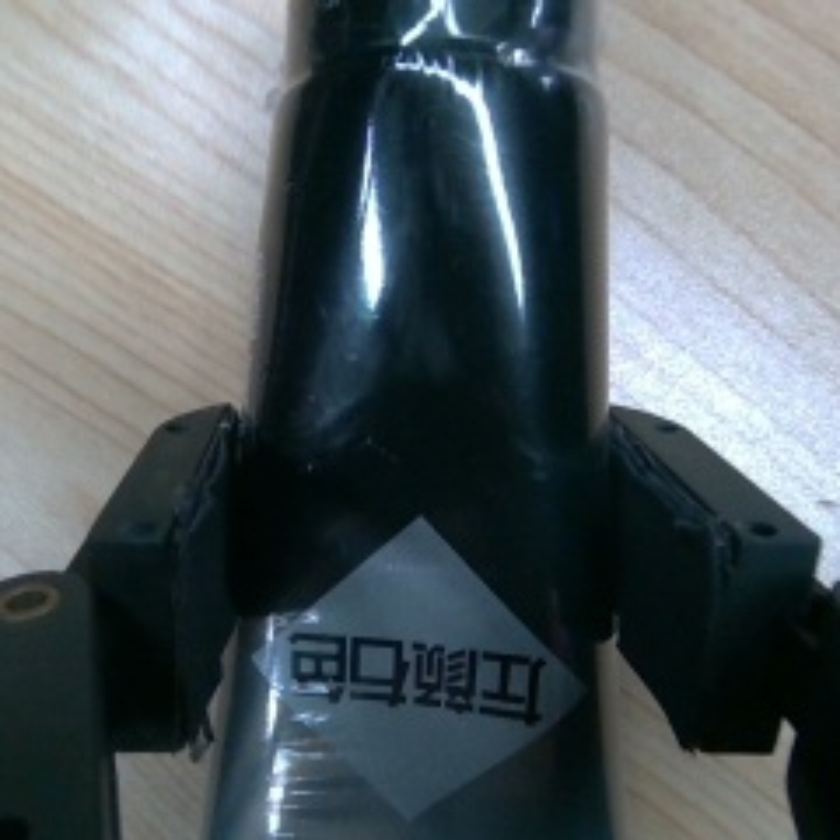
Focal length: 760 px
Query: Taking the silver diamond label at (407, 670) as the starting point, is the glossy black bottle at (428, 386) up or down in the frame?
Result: up
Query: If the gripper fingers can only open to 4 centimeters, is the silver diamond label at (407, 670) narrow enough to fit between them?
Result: Yes.
